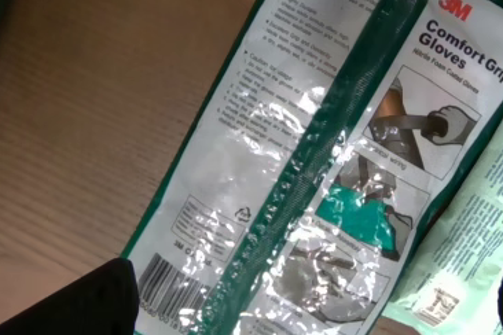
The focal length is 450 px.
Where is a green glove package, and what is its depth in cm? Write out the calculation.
Location: (414, 7)
Endpoints: (219, 75), (436, 210)
Span in pixels = sqrt((436 - 219)^2 + (210 - 75)^2) = 256 px
True span ≈ 12.8 cm
Depth = focal length * true span / span in pixels = 450 * 12.8 / 256 = 22.5 cm
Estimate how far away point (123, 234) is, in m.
0.248
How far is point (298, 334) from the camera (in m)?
0.234
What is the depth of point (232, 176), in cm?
22.8
